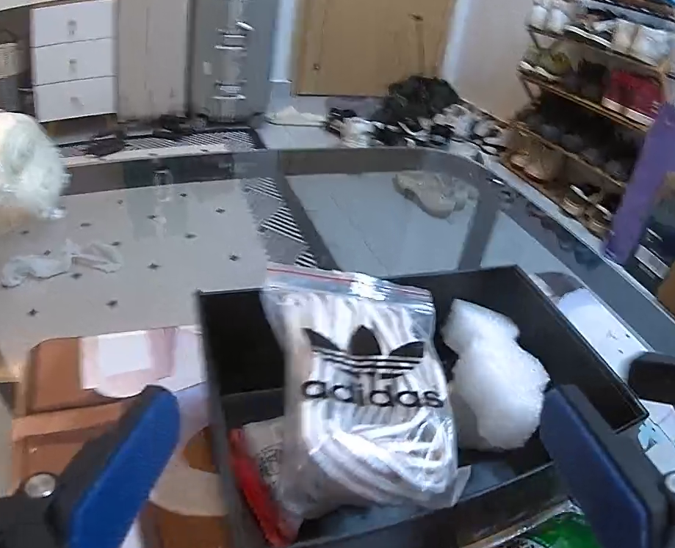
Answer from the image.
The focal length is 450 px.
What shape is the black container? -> The black container is a rectangular open box.
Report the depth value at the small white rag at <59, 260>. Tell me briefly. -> The depth of the small white rag at <59, 260> is 31.8 centimeters.
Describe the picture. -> A gripper with blue pads is over a glass table holding an open black box with a clear branded bag and white foam-like material inside, with many shoes on a rack and on the floor behind.
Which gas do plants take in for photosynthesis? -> Carbon dioxide
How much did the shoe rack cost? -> Can't tell from the photo.
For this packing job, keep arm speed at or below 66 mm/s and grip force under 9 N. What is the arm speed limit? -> The arm speed limit is 66 mm/s.
